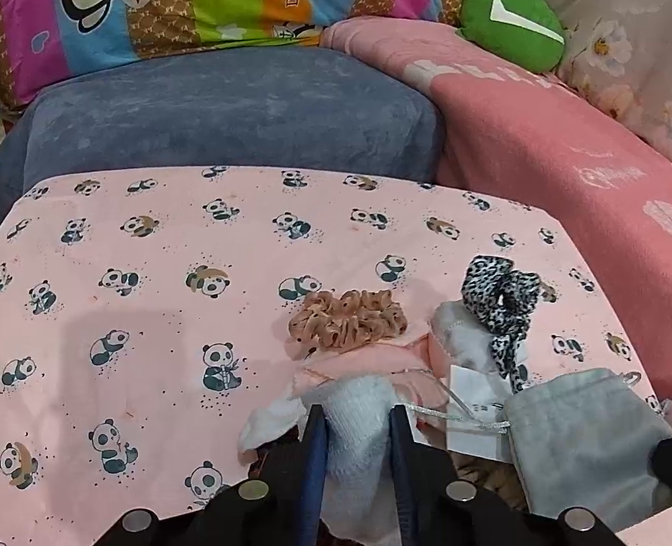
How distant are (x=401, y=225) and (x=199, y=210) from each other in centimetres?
18.7

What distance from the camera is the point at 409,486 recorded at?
7.4cm

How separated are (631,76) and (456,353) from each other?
1.118 meters

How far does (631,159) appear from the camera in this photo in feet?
2.006

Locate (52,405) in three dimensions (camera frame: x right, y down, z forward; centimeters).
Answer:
(-18.7, 7.9, 19.4)

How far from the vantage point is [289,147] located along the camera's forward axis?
0.546 meters

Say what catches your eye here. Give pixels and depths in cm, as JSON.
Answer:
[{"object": "panda-print table cover", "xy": [130, 314], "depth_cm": 25.3}, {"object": "pale blue-white sock", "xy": [355, 441], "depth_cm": 10.6}]

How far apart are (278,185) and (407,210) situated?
0.130 meters

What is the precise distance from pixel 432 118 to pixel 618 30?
731 millimetres

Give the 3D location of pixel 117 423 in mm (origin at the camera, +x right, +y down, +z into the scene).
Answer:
(-134, 86, 197)

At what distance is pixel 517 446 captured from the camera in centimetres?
15.1

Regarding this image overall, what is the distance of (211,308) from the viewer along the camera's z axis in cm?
26.7

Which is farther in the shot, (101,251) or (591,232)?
(591,232)

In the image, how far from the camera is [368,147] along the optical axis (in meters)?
0.636

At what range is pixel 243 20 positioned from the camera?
2.288ft

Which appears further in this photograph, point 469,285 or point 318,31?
point 318,31

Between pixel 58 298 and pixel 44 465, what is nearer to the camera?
pixel 44 465

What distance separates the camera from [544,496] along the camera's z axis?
12.8 cm
